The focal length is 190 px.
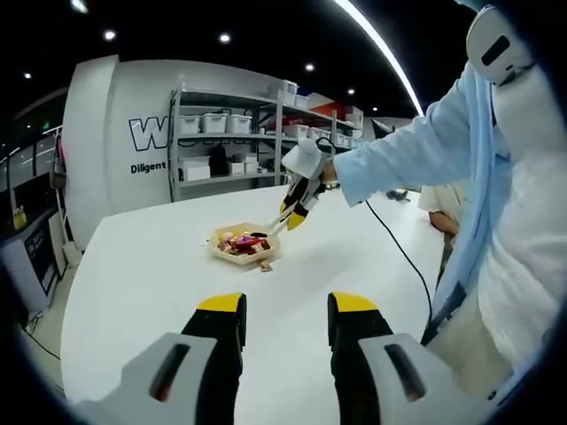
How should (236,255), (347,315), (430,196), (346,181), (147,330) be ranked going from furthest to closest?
(430,196), (236,255), (346,181), (147,330), (347,315)

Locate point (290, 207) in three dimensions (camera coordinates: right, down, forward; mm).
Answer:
(7, -10, 449)

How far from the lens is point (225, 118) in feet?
6.60

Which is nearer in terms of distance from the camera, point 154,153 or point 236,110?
point 154,153

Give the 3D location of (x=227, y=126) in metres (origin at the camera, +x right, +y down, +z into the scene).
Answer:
(-0.771, -1.100, 2.145)

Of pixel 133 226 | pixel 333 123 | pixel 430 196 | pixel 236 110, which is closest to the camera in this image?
pixel 133 226

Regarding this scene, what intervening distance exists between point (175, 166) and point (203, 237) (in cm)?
166.3

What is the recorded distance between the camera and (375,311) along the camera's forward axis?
7.9 cm

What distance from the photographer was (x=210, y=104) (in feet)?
7.49

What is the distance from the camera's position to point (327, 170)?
400 mm

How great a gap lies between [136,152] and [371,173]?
8.935 feet

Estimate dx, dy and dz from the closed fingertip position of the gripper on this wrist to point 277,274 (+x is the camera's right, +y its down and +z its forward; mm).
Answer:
(-19, 95, 289)

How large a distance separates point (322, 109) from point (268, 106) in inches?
71.66

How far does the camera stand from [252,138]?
256.3 cm

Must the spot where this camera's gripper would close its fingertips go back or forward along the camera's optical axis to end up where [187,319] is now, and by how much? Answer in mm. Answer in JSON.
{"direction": "forward", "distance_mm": 133}

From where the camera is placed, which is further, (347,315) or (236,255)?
(236,255)

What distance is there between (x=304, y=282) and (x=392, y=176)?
0.30 meters

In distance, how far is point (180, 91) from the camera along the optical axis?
1.52 m

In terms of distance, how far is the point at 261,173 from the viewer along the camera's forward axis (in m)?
2.60

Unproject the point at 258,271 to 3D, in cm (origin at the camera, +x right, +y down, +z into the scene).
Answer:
(-6.8, 14.0, 42.2)

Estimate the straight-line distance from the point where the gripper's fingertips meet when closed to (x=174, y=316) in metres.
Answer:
0.28

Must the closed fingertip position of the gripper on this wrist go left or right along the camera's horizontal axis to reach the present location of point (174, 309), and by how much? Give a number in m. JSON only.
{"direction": "left", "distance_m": 0.211}

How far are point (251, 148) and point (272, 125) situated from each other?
1.964ft

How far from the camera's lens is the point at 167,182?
7.351 ft

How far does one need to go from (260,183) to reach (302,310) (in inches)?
116.38

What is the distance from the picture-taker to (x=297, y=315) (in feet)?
0.97

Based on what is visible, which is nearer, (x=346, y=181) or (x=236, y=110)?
(x=346, y=181)
